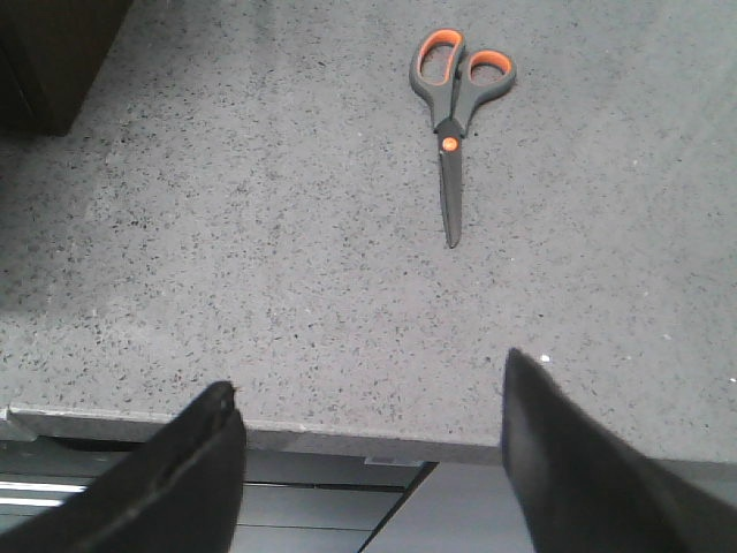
Q1. Tell me the sideways offset of the scissors at <453, 115> relative to the end effector.
A1. right: 2.2 in

Q2. In gripper-forward terms, how far away is the scissors at <453, 115> from the tips?
A2. approximately 12.3 in

Q3. Homework: in the wrist camera image, how far above or below the gripper axis is the scissors at <453, 115>?
A3. up: 1.1 in

